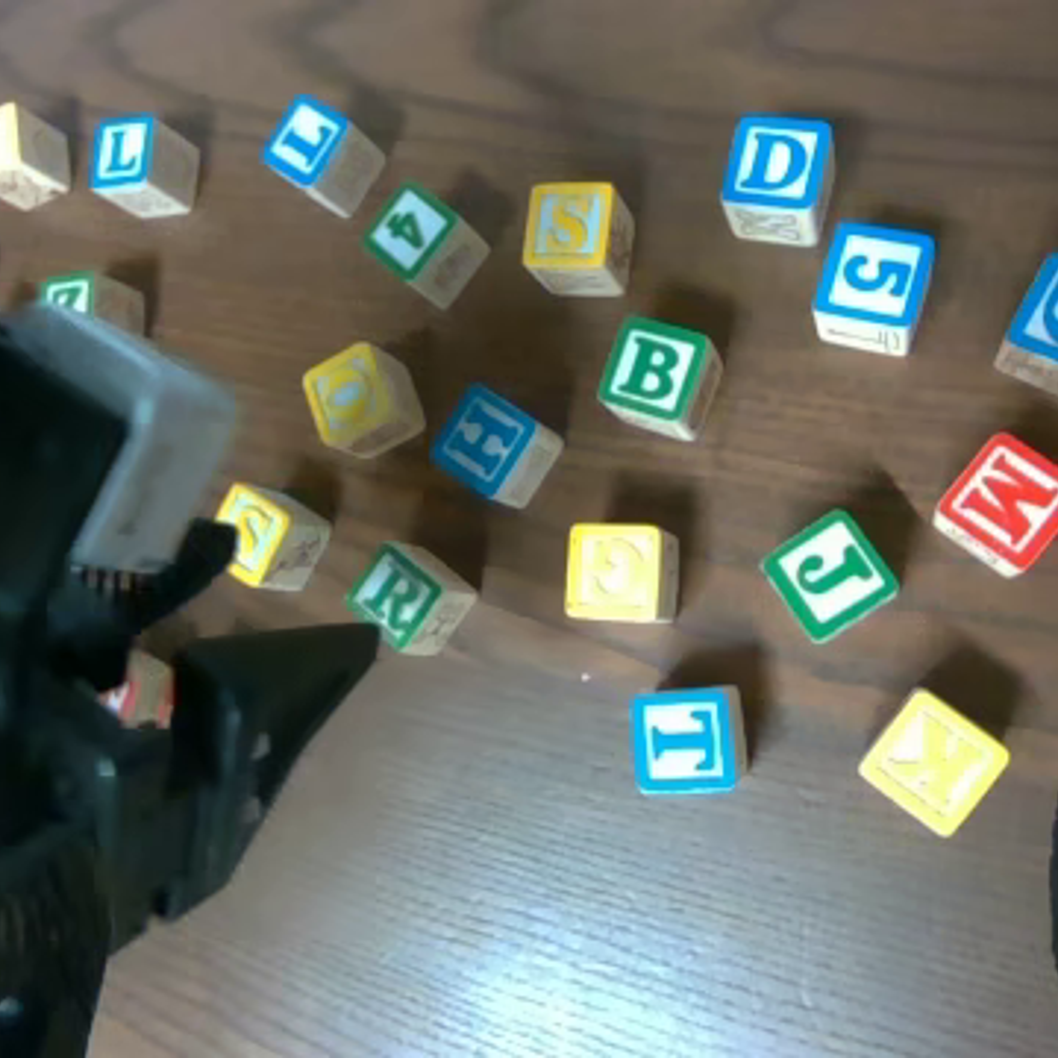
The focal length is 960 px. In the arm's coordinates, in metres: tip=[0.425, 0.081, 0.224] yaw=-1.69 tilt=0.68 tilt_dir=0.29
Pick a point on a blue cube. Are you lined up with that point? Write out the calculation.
Blue cube: pixel (686, 721)
Going straight down, the gripper lands at: (777, 757)
Offset right in the image ~ -0.024 m
Offset up in the image ~ 0.012 m
Image right, in the arm's axes = (cos(yaw), sin(yaw)) = (cos(-1.69), sin(-1.69)) = (-0.119, -0.993)
Image up, in the arm's axes = (-sin(yaw), cos(yaw)) = (0.993, -0.119)
Move = offset right * image right + offset up * image up = -0.024 * (-0.119, -0.993) + 0.012 * (0.993, -0.119) = (0.015, 0.022) m
Goal = tip + move = (0.425, 0.081) + (0.015, 0.022) = (0.440, 0.103) m
Distance to move = sqrt(0.015**2 + 0.022**2) = 0.027 m
Lined up (within 0.02 m)? 0.027 >= 0.02, so no
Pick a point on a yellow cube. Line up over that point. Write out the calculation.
Yellow cube: pixel (933, 762)
Going straight down, the gripper lands at: (777, 757)
Offset right in the image ~ 0.046 m
Offset up in the image ~ 0.001 m
Image right, in the arm's axes = (cos(yaw), sin(yaw)) = (cos(-1.69), sin(-1.69)) = (-0.119, -0.993)
Image up, in the arm's axes = (-sin(yaw), cos(yaw)) = (0.993, -0.119)
Move = offset right * image right + offset up * image up = 0.046 * (-0.119, -0.993) + 0.001 * (0.993, -0.119) = (-0.004, -0.046) m
Goal = tip + move = (0.425, 0.081) + (-0.004, -0.046) = (0.421, 0.035) m
Distance to move = sqrt((-0.004)**2 + (-0.046)**2) = 0.046 m
Lined up before moving (within 0.02 m)? 0.046 >= 0.02, so no
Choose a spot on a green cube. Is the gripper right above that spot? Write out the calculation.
Green cube: pixel (836, 583)
Going straight down, the gripper lands at: (777, 757)
Offset right in the image ~ 0.022 m
Offset up in the image ~ 0.052 m
Image right, in the arm's axes = (cos(yaw), sin(yaw)) = (cos(-1.69), sin(-1.69)) = (-0.119, -0.993)
Image up, in the arm's axes = (-sin(yaw), cos(yaw)) = (0.993, -0.119)
Move = offset right * image right + offset up * image up = 0.022 * (-0.119, -0.993) + 0.052 * (0.993, -0.119) = (0.049, -0.028) m
Goal = tip + move = (0.425, 0.081) + (0.049, -0.028) = (0.474, 0.053) m
Distance to move = sqrt(0.049**2 + (-0.028)**2) = 0.056 m
Lined up (within 0.02 m)? 0.056 >= 0.02, so no
